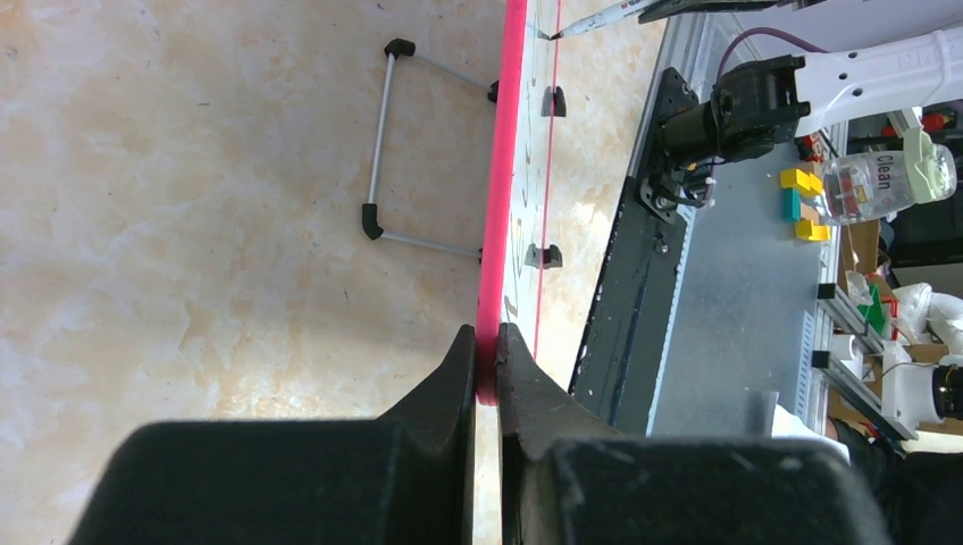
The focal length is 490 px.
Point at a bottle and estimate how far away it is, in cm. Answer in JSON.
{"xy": [871, 186], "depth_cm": 82.4}
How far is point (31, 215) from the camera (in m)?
0.242
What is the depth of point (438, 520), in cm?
5.3
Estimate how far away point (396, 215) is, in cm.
36.6
